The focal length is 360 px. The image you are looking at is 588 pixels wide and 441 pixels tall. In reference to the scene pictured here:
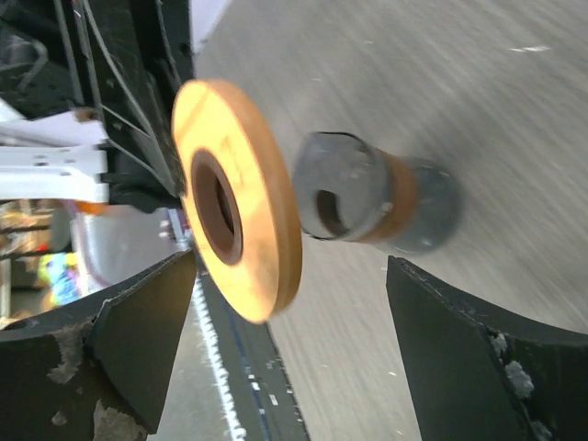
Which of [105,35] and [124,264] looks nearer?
[105,35]

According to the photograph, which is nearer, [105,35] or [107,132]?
[105,35]

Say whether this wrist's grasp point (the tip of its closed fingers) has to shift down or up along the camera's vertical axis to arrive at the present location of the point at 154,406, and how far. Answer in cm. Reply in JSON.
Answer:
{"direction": "down", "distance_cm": 4.0}

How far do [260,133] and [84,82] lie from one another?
167 millimetres

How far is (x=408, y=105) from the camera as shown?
340mm

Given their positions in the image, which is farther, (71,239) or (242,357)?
(71,239)

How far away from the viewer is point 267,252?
0.140 m

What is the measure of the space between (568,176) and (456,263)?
0.100m

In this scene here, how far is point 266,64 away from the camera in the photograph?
491 mm

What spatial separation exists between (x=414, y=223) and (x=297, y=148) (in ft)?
0.583

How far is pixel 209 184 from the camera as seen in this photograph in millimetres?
195

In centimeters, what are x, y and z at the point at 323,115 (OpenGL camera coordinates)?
(3.3, 12.0, -41.2)

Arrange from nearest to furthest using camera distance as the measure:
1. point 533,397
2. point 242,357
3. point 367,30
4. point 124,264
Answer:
point 533,397, point 367,30, point 242,357, point 124,264

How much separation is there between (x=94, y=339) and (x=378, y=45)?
0.382 metres

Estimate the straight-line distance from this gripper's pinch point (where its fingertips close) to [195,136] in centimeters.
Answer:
7.8

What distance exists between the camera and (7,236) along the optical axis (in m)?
2.622

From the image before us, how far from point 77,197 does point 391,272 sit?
1.416 ft

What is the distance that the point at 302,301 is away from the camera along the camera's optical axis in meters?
0.405

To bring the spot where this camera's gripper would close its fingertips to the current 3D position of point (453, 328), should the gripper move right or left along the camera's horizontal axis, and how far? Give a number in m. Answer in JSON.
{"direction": "right", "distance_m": 0.042}

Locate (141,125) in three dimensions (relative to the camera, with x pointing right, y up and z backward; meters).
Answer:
(-0.095, 0.058, -0.220)

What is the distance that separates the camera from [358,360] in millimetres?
349

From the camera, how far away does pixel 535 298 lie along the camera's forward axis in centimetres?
25.7

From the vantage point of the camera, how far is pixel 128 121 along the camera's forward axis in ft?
0.733

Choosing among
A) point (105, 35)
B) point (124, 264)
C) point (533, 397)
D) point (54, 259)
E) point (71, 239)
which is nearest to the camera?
point (533, 397)

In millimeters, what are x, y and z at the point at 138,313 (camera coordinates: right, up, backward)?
(-43, -26, -99)

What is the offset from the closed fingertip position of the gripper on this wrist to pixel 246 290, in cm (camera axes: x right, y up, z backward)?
(-2.0, -1.5, -1.9)

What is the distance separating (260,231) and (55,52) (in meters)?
0.247
